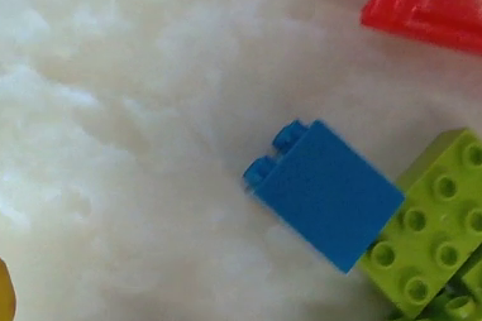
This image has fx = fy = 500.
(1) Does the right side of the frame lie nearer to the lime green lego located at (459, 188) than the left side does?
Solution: yes
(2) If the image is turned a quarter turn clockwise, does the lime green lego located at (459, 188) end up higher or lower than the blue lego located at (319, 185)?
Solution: lower
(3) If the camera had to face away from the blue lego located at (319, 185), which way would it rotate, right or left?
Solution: left
